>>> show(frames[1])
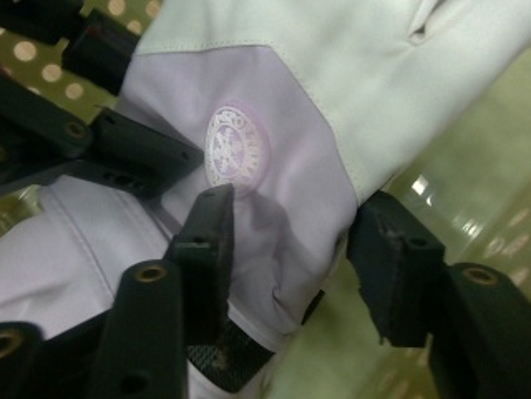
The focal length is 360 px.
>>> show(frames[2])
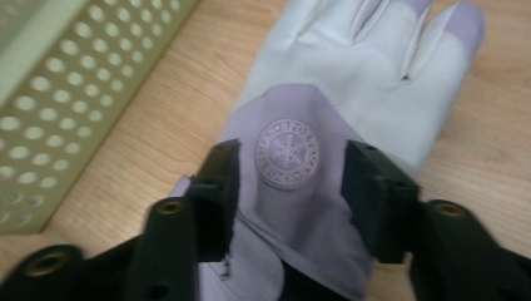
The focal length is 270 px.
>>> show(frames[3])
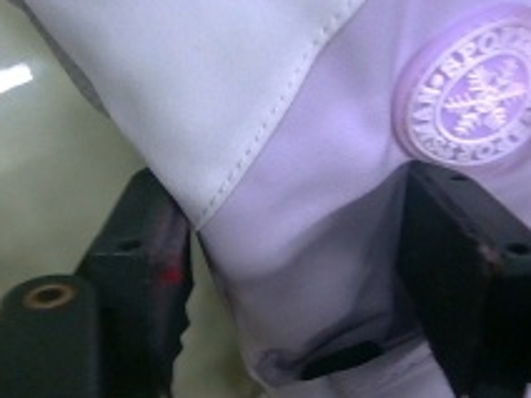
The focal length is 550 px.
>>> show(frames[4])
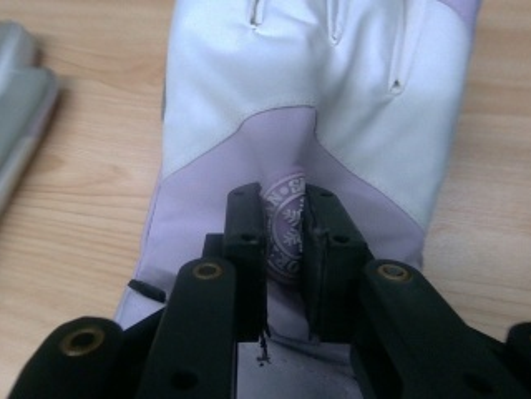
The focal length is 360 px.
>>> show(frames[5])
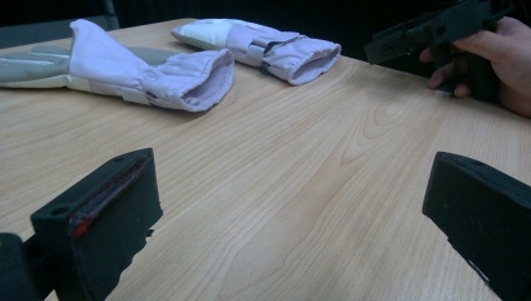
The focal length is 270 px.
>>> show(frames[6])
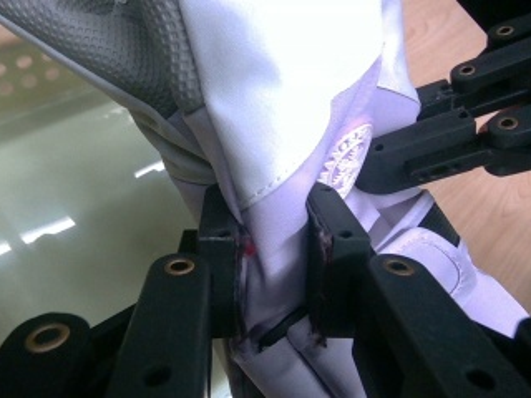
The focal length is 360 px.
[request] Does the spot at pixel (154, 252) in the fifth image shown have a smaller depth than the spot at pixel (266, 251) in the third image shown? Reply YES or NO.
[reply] NO
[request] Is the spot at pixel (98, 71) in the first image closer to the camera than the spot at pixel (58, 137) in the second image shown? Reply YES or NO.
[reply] YES
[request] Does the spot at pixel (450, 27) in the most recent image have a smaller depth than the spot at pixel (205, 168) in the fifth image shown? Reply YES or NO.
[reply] NO
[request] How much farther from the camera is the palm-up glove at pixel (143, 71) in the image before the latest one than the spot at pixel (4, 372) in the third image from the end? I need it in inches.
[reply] 4.1 inches
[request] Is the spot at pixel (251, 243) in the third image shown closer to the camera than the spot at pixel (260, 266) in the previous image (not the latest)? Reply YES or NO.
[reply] YES
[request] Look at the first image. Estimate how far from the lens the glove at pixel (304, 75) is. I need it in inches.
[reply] approx. 3.4 inches
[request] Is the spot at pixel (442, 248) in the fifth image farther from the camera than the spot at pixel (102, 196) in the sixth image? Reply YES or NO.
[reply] NO
